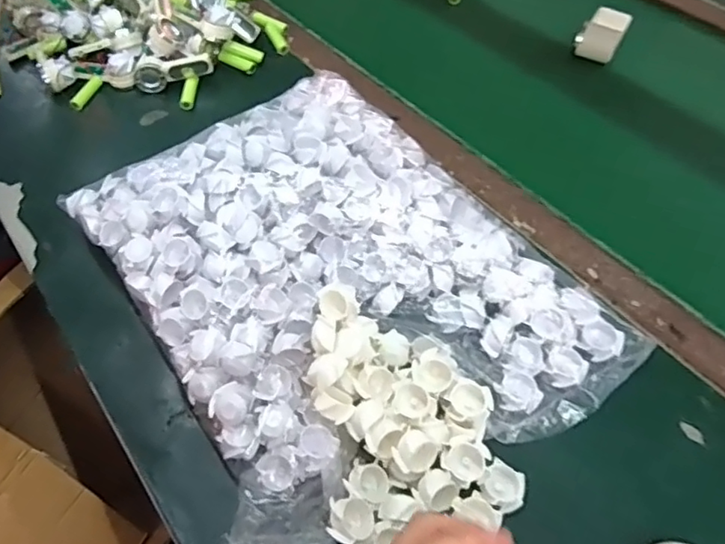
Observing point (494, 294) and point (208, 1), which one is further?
point (208, 1)

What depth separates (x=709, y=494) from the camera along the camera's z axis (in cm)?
48.7

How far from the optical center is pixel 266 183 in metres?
0.494

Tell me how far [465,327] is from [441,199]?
0.115 m

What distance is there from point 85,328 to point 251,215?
18.1cm

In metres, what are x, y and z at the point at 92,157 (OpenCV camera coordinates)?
(-0.306, -0.129, 0.606)

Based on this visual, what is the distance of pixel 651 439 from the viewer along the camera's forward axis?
19.24 inches

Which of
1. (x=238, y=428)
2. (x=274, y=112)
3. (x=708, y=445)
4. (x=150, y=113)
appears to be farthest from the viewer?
(x=150, y=113)

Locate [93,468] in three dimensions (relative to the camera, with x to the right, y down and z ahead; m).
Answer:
(-0.421, 0.305, 0.873)

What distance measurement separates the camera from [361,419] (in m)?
0.433

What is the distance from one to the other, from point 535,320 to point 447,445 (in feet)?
0.432

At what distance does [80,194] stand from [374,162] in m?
0.281

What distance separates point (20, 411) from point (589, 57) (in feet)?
2.985

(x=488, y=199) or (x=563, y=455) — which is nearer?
(x=563, y=455)

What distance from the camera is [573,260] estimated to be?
1.870 feet

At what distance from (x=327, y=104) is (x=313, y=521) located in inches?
14.71

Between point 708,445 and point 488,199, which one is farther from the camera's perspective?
point 488,199

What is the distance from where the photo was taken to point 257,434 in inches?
16.92

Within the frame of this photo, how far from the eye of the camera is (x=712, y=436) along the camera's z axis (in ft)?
1.625

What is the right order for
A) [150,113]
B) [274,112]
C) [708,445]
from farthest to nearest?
[150,113] > [274,112] > [708,445]

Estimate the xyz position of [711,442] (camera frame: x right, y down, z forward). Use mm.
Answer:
(248, 121, 494)

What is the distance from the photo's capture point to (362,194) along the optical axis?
1.673ft

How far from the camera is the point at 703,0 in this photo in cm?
83.3
